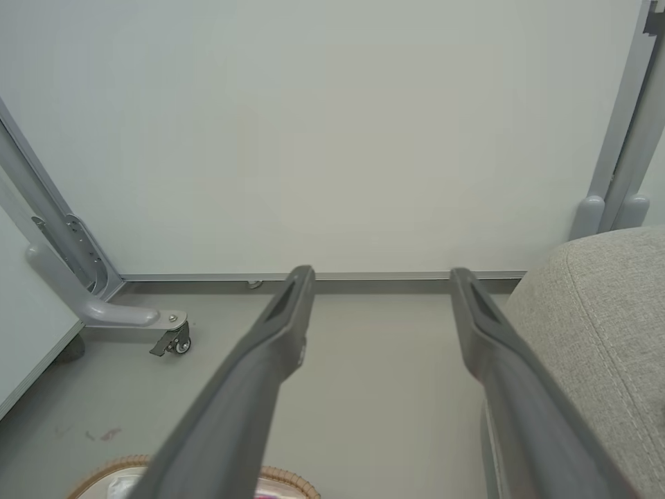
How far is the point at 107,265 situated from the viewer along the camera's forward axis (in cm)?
78.5

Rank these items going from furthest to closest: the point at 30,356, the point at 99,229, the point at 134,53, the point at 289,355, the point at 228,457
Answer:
the point at 99,229, the point at 30,356, the point at 134,53, the point at 289,355, the point at 228,457

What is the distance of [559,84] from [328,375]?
0.568m

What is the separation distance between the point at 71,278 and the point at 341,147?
54.5cm

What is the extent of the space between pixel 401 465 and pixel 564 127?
532mm

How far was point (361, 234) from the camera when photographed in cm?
62.8

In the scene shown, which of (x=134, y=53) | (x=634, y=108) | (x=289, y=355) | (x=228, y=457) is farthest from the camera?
(x=134, y=53)

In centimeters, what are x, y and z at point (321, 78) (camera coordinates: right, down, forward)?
(-1.4, -23.9, 47.8)

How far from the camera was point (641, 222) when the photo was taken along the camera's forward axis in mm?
498

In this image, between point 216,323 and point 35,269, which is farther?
point 216,323

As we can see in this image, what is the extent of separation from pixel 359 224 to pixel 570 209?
0.356m

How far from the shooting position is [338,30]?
0.438 meters

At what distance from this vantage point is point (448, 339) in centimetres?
60.8

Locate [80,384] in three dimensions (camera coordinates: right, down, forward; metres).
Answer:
(-0.478, 0.256, 0.682)

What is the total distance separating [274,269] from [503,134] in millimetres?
490

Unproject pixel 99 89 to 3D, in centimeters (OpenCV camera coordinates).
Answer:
(-35.7, -24.6, 54.8)

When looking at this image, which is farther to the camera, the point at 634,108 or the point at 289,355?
the point at 634,108

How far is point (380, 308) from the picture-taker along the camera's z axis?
2.287 ft

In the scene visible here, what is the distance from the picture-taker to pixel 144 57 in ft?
1.659

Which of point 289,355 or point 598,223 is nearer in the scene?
point 289,355

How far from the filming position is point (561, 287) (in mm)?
263

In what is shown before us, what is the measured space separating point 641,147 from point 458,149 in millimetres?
267

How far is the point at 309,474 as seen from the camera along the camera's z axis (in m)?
0.476
